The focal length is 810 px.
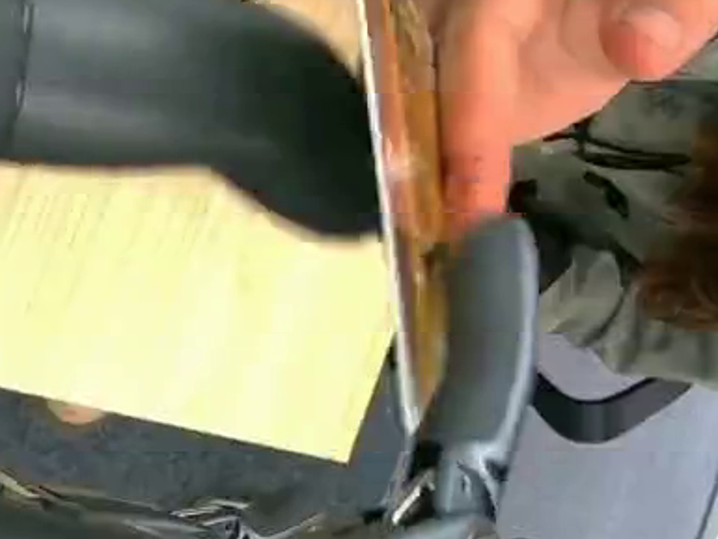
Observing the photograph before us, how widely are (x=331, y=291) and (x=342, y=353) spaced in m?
0.046

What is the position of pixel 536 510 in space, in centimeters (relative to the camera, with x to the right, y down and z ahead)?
(47.1, 63.8, 210.6)

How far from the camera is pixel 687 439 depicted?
104.55 inches

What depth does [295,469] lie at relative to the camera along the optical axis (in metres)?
1.541

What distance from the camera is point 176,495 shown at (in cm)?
136.8

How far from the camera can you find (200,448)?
1.382 meters

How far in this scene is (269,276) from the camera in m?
0.510

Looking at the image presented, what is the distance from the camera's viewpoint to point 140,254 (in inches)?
17.68

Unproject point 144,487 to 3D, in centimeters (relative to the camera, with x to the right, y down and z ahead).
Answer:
(-34.5, 35.4, 132.3)

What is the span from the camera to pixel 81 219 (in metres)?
0.423

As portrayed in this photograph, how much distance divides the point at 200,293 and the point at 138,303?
38 mm

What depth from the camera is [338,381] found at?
56.2cm
